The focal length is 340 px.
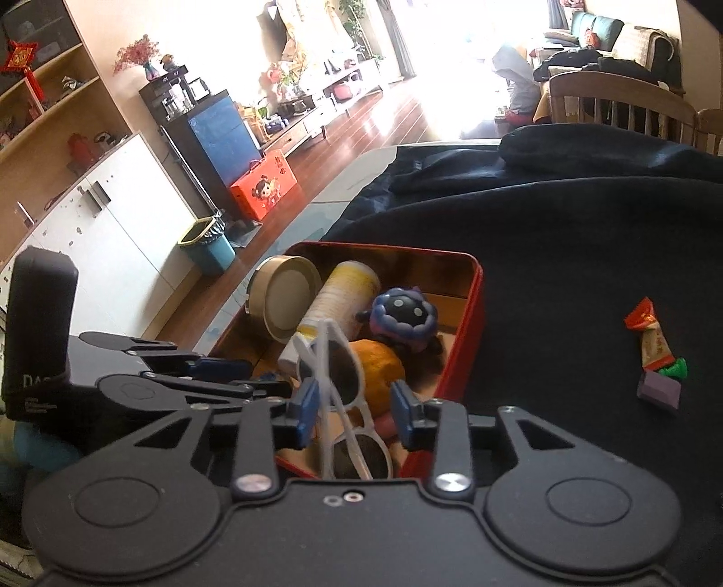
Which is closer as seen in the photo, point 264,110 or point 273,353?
point 273,353

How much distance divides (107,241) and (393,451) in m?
1.839

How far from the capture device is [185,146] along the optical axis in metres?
1.766

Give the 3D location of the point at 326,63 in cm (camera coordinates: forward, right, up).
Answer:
(293.0, -30.8, 266.0)

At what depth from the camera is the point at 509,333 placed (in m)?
0.250

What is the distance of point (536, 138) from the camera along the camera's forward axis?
35.2 centimetres

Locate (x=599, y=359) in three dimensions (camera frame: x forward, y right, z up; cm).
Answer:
(20.5, 18.7, -3.8)

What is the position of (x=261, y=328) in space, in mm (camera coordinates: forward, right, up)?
(267, -76, -15)

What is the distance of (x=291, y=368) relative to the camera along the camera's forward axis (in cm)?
24.3

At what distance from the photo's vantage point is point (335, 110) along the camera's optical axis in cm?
294.4

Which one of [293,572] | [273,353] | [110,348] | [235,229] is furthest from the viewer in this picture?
[235,229]

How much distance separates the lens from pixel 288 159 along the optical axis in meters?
2.729

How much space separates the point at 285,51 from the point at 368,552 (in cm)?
361.3

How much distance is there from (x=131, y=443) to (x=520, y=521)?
0.270ft

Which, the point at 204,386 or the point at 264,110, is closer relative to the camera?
the point at 204,386

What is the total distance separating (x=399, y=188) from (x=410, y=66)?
451.9 cm

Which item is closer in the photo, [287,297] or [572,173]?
[287,297]

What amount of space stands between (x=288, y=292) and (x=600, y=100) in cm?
97.1

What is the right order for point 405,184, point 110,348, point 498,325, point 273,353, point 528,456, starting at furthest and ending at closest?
point 405,184 → point 273,353 → point 498,325 → point 110,348 → point 528,456

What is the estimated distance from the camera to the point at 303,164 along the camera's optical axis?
2.634 m

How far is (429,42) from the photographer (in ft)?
10.801

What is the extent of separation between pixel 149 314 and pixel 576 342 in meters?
1.997

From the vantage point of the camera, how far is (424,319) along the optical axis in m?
0.230
